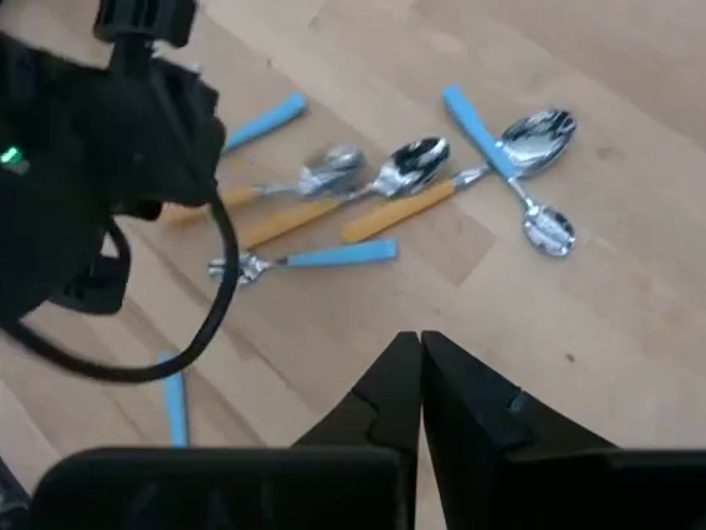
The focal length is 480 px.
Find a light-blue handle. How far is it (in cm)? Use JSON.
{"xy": [462, 109], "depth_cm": 36.6}
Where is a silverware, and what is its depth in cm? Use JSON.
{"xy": [374, 251], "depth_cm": 36.8}
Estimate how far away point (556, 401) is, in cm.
33.0
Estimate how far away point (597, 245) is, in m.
0.34
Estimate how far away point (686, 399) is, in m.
0.31
